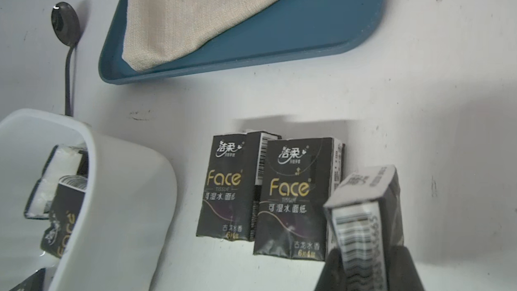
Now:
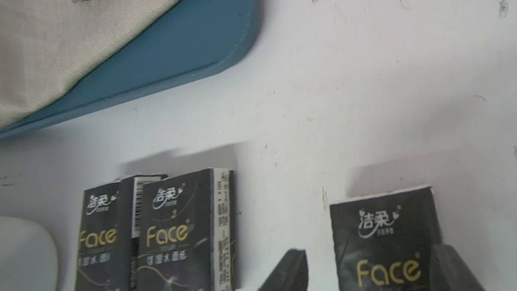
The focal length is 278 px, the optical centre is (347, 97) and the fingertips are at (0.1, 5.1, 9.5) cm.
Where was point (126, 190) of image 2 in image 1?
[252, 143]
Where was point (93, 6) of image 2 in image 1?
out of view
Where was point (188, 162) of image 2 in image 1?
[300, 128]
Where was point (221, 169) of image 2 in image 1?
[338, 140]
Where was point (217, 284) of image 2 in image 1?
[329, 242]
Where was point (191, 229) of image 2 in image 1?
[312, 188]
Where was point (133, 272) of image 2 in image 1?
[253, 214]
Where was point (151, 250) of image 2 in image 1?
[273, 198]
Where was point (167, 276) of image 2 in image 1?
[287, 225]
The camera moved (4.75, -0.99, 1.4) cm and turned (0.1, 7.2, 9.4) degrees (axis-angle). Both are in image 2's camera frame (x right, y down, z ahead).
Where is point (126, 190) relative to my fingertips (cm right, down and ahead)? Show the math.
Same point in image 1: (252, 143)
Lens distortion: small
Corrected for the turn = (252, 143) rotated by (-0.1, -7.2, -9.4) degrees = (221, 165)
Parallax in x = 221 - 126 = 95 px
Pixels from centre = 221 - 347 = -126 px
Depth = (focal length * move right - pixels from centre * move ahead) / parallax = (278 * 4.75 - (-126) * 1.4) / 95 = (1320.5 - (-176.4)) / 95 = 1496.9 / 95 = 15.8 cm
Right of the camera: about -12.7 cm
Down from the camera: about 5.0 cm
From the fingertips = (right, down, depth) - fingertips = (-12.7, 5.0, 15.8) - (0.1, 5.1, 9.5) = (-12.8, -0.1, 6.3) cm
Would closing now pinch that exact spot? no
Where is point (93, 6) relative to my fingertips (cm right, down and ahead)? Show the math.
Same point in image 1: out of view, so can't triangulate
Depth: about 21.7 cm
Right of the camera: about -19.9 cm
Down from the camera: about -6.7 cm
From the fingertips = (right, down, depth) - fingertips = (-19.9, -6.7, 21.7) - (0.1, 5.1, 9.5) = (-20.0, -11.8, 12.2) cm
Would closing now pinch that exact spot? no
